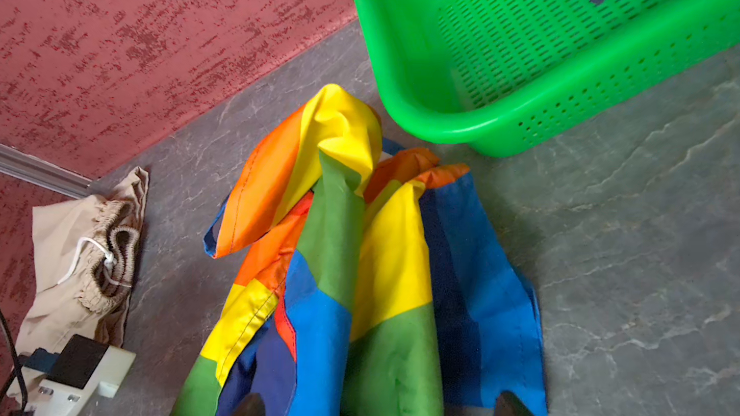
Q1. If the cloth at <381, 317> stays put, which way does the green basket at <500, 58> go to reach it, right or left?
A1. Left.

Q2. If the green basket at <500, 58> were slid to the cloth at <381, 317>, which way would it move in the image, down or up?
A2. Down.

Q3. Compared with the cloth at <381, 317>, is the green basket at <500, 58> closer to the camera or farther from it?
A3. Farther.

